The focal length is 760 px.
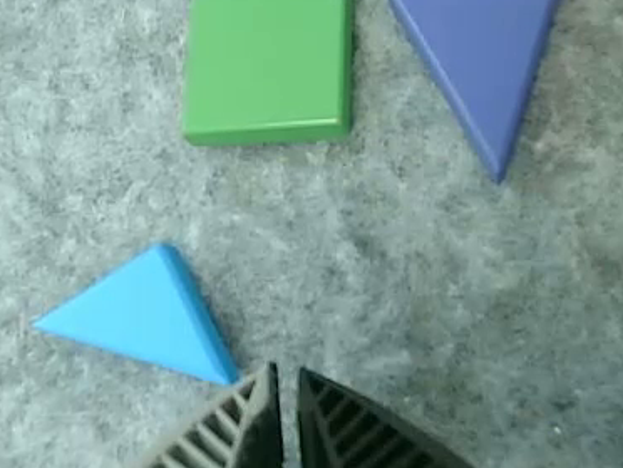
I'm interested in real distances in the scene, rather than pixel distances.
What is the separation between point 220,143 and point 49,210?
0.148ft

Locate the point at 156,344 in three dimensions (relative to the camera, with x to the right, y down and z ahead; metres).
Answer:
(-0.033, 0.024, 0.162)

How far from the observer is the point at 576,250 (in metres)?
0.151

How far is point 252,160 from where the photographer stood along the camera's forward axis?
0.170 m

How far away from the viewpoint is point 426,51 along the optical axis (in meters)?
0.161

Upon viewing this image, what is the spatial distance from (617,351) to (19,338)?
13.0cm

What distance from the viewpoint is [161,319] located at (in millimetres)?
162

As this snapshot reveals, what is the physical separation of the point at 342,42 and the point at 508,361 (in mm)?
75

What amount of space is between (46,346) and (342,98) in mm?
87

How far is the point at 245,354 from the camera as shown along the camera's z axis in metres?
0.164

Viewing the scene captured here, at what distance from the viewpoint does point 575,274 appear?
0.149 meters

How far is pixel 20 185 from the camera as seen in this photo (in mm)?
186

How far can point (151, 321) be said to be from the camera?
0.534 ft

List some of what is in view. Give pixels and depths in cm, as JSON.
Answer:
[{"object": "light blue triangle", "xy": [138, 316], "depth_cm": 16.4}]

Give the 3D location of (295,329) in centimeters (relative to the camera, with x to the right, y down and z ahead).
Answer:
(-0.3, 2.0, 16.1)
